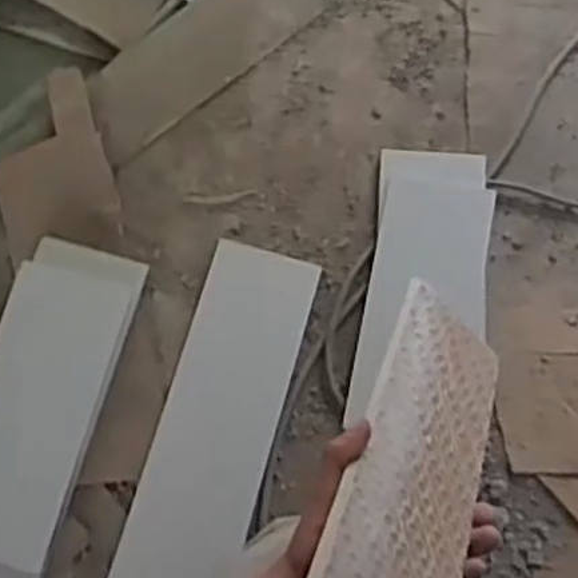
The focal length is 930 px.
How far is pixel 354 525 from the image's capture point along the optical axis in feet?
2.196

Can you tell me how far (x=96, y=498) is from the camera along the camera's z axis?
39.21 inches

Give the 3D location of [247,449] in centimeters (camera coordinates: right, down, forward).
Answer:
(-4.5, 17.0, 99.9)

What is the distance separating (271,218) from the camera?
110.3 centimetres

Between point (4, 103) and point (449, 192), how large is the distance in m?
0.550

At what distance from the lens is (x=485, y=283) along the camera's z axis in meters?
1.092

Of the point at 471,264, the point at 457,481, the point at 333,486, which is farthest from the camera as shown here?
the point at 471,264

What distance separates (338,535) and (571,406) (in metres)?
0.490

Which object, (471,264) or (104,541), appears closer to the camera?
(104,541)

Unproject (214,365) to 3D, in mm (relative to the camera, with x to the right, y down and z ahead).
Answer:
(-81, 81, 1002)

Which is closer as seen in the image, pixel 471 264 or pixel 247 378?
pixel 247 378

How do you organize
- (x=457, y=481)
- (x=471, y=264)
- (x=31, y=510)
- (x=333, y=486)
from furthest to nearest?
(x=471, y=264) > (x=31, y=510) > (x=457, y=481) > (x=333, y=486)

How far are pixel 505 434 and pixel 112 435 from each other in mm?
430

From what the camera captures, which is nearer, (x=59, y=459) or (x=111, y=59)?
(x=59, y=459)

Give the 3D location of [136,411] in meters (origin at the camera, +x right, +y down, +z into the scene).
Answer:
(-0.167, 0.134, 1.018)

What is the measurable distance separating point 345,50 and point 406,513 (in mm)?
652

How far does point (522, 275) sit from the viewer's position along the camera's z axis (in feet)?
3.619

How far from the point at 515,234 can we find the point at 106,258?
0.482 metres

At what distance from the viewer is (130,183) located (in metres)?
1.103

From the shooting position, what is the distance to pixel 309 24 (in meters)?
1.165

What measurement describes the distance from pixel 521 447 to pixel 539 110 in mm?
419

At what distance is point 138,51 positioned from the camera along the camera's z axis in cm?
113.1

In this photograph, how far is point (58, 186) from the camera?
1067 millimetres
